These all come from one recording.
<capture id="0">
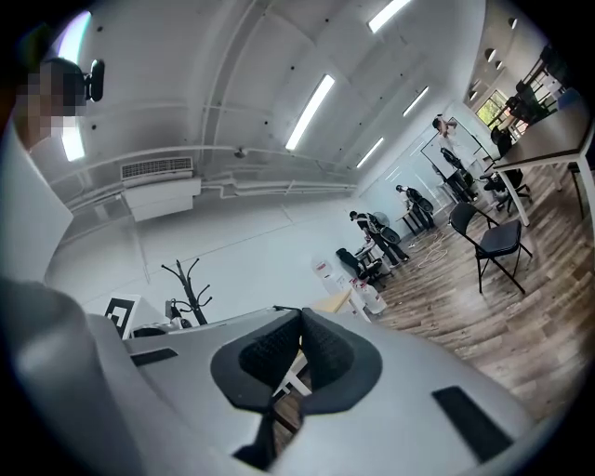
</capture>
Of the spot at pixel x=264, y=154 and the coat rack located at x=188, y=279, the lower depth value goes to the coat rack located at x=188, y=279.
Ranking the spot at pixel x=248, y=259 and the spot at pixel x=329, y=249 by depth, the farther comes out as the spot at pixel x=329, y=249.
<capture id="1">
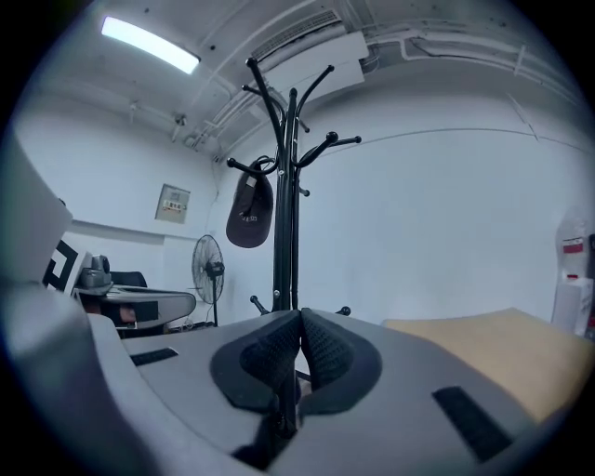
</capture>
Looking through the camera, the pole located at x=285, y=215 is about 0.29 meters away.
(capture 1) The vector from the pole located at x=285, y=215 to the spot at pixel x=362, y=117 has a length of 1.54 meters.
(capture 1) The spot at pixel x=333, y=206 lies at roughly 1.15 meters from the camera.
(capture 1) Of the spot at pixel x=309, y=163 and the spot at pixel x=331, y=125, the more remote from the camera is the spot at pixel x=331, y=125.
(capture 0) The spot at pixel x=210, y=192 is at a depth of 2.32 meters.
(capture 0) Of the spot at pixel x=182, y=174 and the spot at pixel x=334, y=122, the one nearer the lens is the spot at pixel x=182, y=174.
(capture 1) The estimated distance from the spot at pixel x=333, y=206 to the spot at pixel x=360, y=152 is 0.55 meters.
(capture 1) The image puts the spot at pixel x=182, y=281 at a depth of 1.74 meters.
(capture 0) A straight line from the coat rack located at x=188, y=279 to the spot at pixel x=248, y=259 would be 1.26 meters long.
